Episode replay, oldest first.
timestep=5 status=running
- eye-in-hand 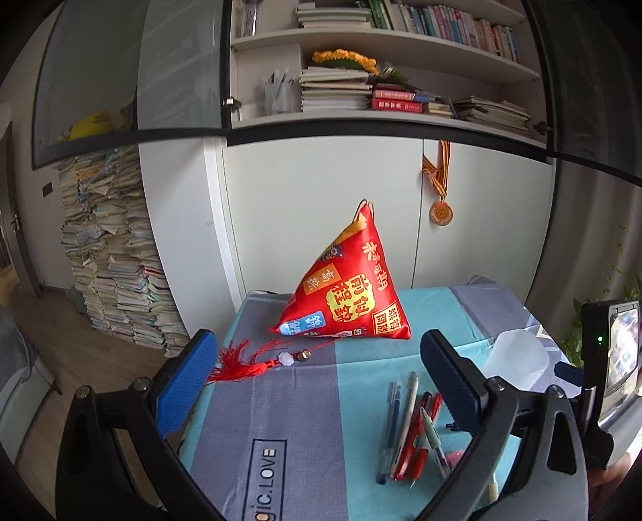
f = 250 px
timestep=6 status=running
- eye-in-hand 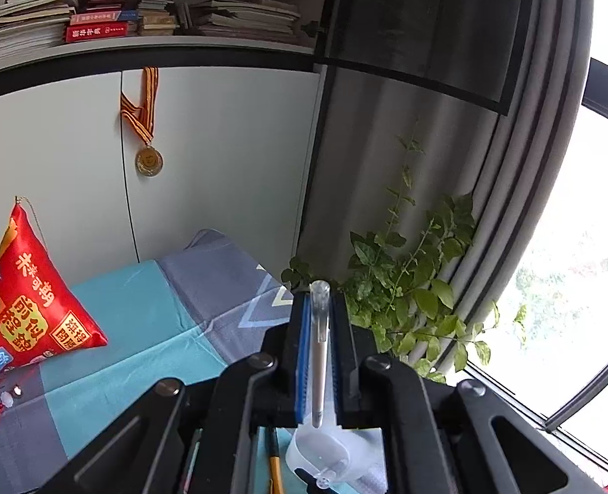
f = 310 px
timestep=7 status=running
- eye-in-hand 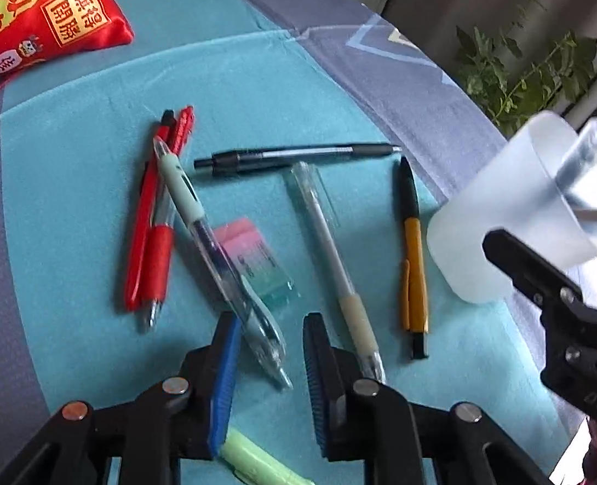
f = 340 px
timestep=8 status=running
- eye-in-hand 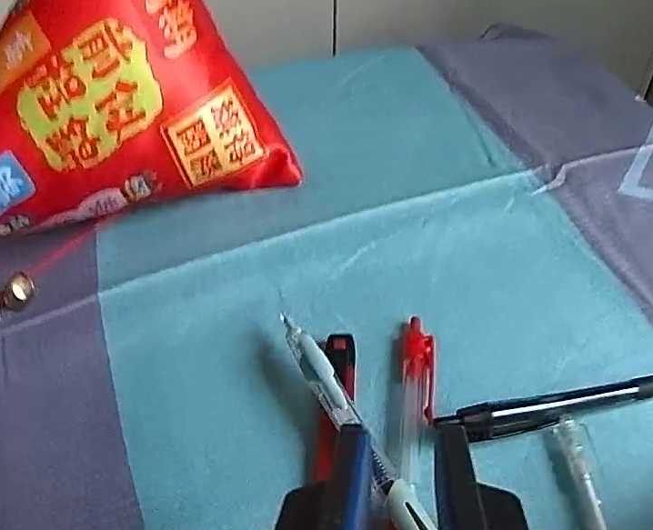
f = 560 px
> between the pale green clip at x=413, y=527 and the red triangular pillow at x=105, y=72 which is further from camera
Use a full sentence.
Of the pale green clip at x=413, y=527 and the red triangular pillow at x=105, y=72, the more distant from the viewpoint is the red triangular pillow.
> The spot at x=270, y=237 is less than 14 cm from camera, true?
no
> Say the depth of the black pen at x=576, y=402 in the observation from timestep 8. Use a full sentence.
The distance between the lens and the black pen at x=576, y=402 in the observation from timestep 8 is 21.0 cm.
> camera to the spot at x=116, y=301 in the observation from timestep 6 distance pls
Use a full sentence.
The spot at x=116, y=301 in the observation from timestep 6 has a depth from the camera of 39.8 cm.
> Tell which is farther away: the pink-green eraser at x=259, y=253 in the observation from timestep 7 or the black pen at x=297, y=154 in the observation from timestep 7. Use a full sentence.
Of the pink-green eraser at x=259, y=253 in the observation from timestep 7 and the black pen at x=297, y=154 in the observation from timestep 7, the more remote from the camera is the black pen.
